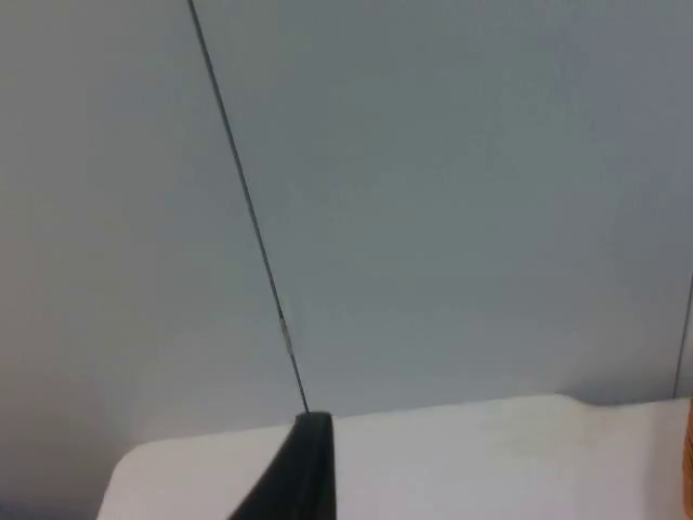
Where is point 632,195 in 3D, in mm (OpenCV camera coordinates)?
(243, -66, 576)

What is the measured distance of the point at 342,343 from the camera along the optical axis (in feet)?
2.187

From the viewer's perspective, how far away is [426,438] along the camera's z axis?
697 millimetres

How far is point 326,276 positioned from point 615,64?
0.295 m

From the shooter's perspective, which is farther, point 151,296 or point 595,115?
point 151,296

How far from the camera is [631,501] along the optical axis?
601mm

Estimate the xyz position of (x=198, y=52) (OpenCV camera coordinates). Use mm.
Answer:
(-109, -157, 479)

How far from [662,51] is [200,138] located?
0.355 m

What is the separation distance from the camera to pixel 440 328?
65.9 cm

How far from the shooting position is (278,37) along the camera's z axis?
47.4cm

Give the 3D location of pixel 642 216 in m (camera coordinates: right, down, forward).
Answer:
(0.257, -0.049, 0.589)

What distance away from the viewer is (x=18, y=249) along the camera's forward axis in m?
0.585

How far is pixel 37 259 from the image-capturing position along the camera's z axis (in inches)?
23.28

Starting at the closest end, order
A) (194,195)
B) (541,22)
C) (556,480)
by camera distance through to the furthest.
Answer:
(541,22)
(194,195)
(556,480)

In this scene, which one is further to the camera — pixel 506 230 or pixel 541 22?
pixel 506 230

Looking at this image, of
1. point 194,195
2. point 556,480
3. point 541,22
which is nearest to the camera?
point 541,22

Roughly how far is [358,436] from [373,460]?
0.038 meters

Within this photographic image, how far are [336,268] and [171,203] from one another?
15.6 centimetres

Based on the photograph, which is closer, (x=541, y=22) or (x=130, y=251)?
(x=541, y=22)

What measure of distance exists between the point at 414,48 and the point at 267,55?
4.17 inches

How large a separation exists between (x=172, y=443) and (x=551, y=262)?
45.2 centimetres

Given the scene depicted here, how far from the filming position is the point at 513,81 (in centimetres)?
50.5

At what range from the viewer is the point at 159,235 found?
58.1 centimetres
